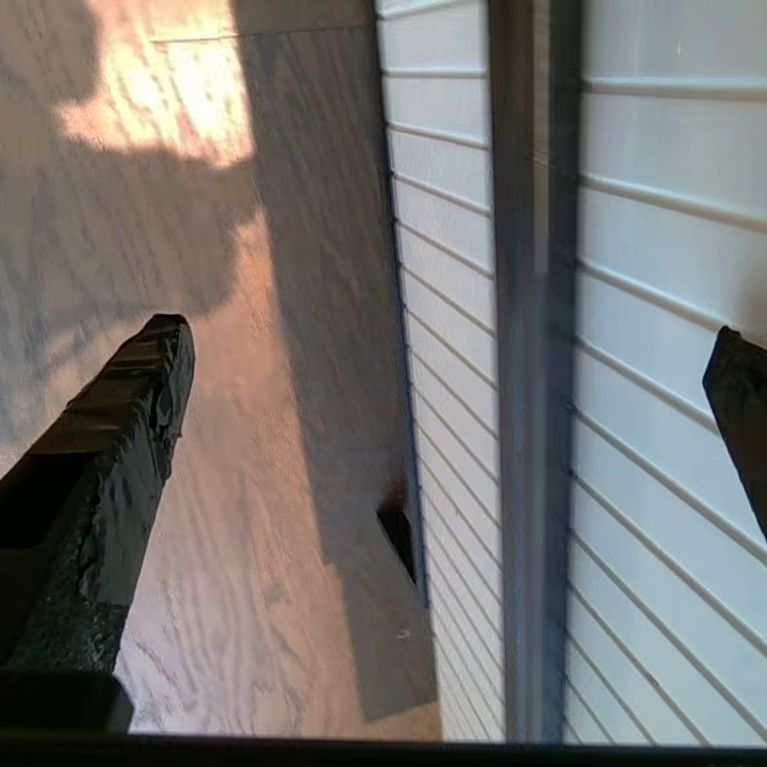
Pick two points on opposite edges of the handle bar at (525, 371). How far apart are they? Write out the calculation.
True size ≈ 2.2 cm
Edge pixels: (498, 371), (574, 371)
Apparent size = 574 − 498 = 76 px
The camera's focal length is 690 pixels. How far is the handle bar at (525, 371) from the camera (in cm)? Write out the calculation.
Depth = focal length × true size ÷ apparent size = 690 × 2.2 ÷ 76 = 20.0 cm
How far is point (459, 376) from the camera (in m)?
0.284
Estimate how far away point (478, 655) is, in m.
0.345
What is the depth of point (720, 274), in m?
0.134
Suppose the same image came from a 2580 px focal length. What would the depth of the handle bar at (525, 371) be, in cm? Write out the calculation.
Depth = focal length × true size ÷ apparent size = 2580 × 2.2 ÷ 76 = 74.7 cm
